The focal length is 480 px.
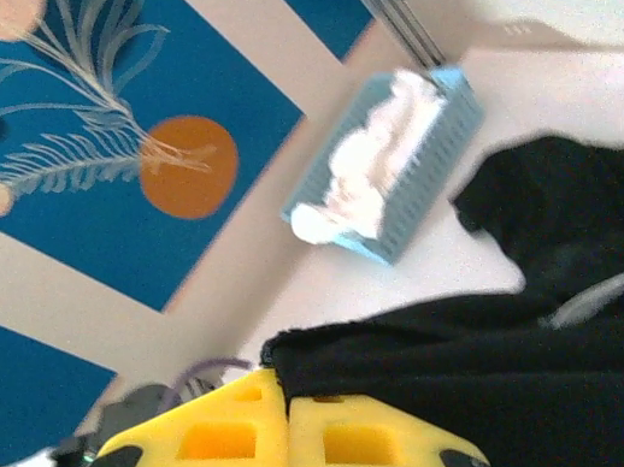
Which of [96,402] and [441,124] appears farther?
[96,402]

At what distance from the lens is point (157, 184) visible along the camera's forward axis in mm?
708

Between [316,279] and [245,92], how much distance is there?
31.7 centimetres

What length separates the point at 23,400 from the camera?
0.71 m

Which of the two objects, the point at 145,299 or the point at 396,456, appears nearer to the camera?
the point at 396,456

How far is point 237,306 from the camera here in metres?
0.84

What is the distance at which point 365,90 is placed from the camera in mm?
794

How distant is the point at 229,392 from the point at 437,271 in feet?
1.85

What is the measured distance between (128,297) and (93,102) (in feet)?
1.00

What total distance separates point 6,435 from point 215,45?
682 mm

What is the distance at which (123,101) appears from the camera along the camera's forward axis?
64.9cm

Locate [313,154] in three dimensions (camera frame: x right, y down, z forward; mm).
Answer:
(3, -138, 825)

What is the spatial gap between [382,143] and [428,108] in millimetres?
78

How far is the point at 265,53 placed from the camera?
2.396 feet

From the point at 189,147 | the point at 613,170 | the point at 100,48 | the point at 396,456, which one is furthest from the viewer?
the point at 189,147

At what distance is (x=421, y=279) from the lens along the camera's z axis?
24.62 inches

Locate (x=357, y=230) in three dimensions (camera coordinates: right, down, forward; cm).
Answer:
(5.7, -0.4, 60.8)

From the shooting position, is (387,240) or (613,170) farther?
(387,240)

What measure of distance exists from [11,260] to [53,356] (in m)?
0.17

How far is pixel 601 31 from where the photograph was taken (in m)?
0.60

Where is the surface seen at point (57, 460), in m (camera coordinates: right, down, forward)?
(-0.226, 0.201, 0.407)

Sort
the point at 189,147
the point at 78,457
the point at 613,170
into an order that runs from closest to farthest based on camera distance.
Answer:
1. the point at 78,457
2. the point at 613,170
3. the point at 189,147

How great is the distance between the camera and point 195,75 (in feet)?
2.25
